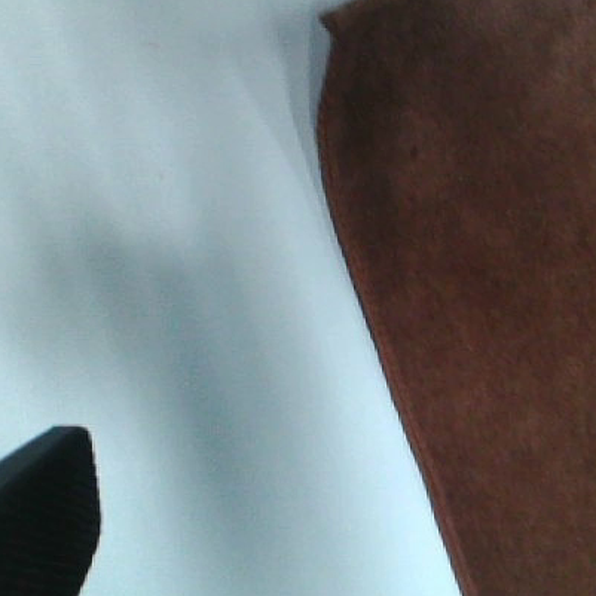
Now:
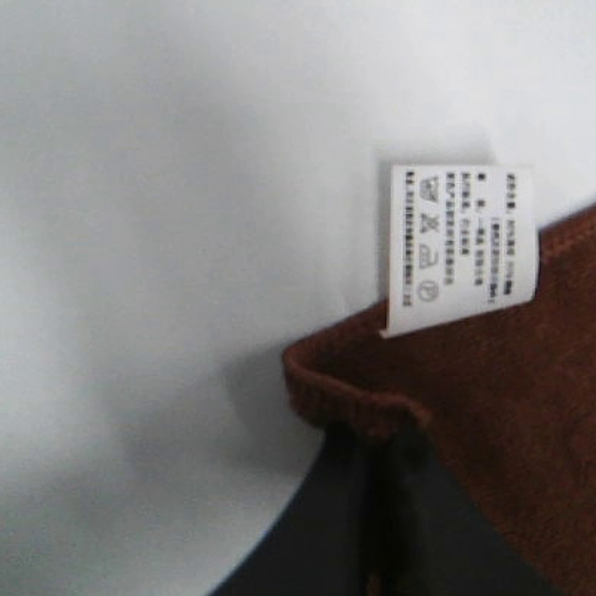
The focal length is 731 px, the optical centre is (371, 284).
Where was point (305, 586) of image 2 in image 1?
on the gripper
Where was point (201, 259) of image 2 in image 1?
out of view
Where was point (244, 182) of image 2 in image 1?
out of view
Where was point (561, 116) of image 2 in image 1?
out of view
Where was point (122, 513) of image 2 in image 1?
[286, 65]
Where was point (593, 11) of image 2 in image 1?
out of view
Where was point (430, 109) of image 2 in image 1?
out of view
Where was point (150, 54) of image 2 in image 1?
out of view
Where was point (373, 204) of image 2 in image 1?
out of view
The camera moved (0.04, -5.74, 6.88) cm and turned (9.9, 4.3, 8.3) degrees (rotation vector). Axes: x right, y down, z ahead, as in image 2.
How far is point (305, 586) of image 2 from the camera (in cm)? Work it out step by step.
Same point in image 1: it moves with the camera, so can't triangulate
Estimated depth ≈ 7.3 cm
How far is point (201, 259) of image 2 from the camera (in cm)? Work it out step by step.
Same point in image 1: out of view, so can't triangulate
Estimated depth ≈ 12.9 cm
